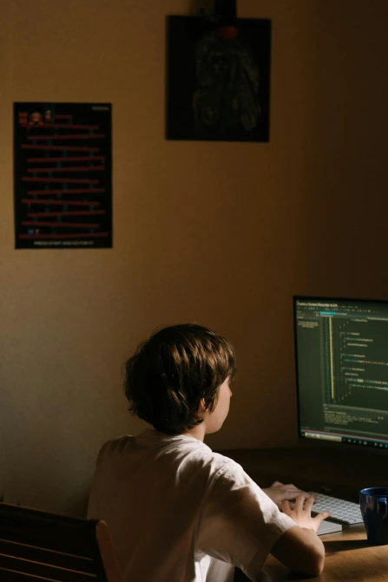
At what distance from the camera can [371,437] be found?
2051mm

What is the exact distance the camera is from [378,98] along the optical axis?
8.69 feet

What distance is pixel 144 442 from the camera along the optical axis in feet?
5.20

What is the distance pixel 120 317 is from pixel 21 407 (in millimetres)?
418

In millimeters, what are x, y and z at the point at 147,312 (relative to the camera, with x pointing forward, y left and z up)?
(2594, 149, -69)

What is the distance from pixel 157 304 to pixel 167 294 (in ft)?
0.15

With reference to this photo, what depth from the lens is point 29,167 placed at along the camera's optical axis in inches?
99.1

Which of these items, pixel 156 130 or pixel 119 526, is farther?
pixel 156 130

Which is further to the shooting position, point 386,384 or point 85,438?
point 85,438

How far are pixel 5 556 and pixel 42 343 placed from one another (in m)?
1.28

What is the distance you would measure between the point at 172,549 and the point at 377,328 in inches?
33.0

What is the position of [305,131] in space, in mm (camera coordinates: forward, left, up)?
(2628, -359, 515)

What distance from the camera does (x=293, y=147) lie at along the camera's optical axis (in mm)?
2625

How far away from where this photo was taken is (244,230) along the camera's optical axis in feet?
8.62

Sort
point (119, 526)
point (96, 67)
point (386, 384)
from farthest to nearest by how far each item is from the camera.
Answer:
1. point (96, 67)
2. point (386, 384)
3. point (119, 526)

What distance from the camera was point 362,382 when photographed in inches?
80.8

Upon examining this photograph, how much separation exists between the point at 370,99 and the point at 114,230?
933mm

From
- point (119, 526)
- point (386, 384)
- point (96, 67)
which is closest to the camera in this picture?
point (119, 526)

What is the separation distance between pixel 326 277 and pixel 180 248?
19.5 inches

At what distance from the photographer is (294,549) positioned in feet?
4.76

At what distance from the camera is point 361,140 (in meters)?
2.66

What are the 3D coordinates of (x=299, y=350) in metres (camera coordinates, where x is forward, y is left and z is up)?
(2.17, -0.28, -0.16)

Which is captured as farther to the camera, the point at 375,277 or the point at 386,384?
the point at 375,277
